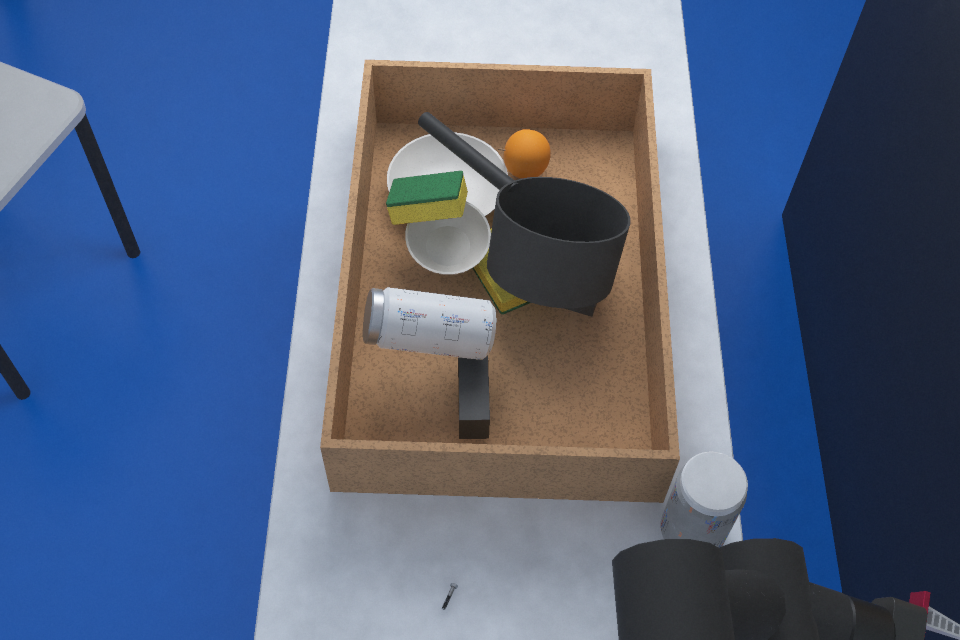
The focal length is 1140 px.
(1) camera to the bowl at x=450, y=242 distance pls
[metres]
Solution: approx. 1.52 meters
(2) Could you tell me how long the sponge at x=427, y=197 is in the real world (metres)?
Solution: approx. 0.11 meters
